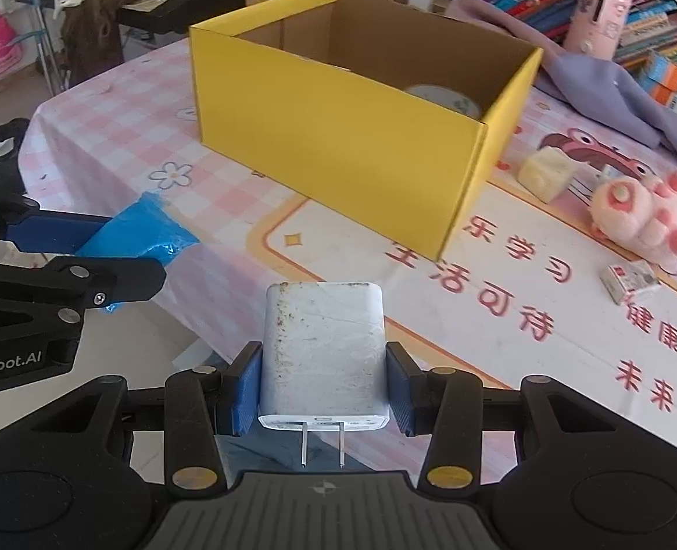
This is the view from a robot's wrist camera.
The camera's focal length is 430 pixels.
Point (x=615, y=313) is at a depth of 30 centimetres.
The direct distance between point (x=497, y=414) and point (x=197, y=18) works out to 81 centimetres.
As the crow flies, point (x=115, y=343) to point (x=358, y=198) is 93 centimetres.
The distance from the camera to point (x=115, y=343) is 99 centimetres.
